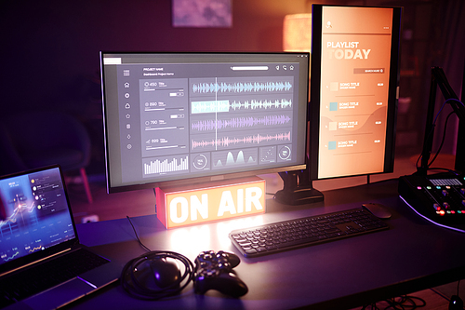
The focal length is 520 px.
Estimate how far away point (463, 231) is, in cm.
131.5
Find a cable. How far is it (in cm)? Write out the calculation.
Position in the image: (148, 258)
Opposite edges: (121, 273), (192, 275)
Size in pixels = √((192 − 121)² + (275 − 273)²) = 71 px
Actual size ≈ 15.2 cm
Distance = focal length × actual size ÷ size in pixels = 520 × 15.2 ÷ 71 = 111.3 cm
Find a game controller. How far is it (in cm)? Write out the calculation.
Position in the image: (218, 274)
Opposite edges: (195, 261), (247, 289)
Size in pixels = √((247 − 195)² + (289 − 261)²) = 59 px
Actual size ≈ 12.4 cm
Distance = focal length × actual size ÷ size in pixels = 520 × 12.4 ÷ 59 = 109.3 cm
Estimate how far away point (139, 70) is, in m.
1.30
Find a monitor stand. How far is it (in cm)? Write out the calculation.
Position in the image: (298, 189)
Opposite edges: (283, 186), (324, 196)
Size in pixels = √((324 − 283)² + (196 − 186)²) = 42 px
Actual size ≈ 12.9 cm
Distance = focal length × actual size ÷ size in pixels = 520 × 12.9 ÷ 42 = 159.7 cm
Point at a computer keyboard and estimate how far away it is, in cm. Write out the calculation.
Position in the image: (305, 231)
Opposite edges: (232, 242), (381, 220)
Size in pixels = √((381 − 232)² + (242 − 220)²) = 151 px
Actual size ≈ 37.9 cm
Distance = focal length × actual size ÷ size in pixels = 520 × 37.9 ÷ 151 = 130.5 cm
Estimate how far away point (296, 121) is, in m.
1.51
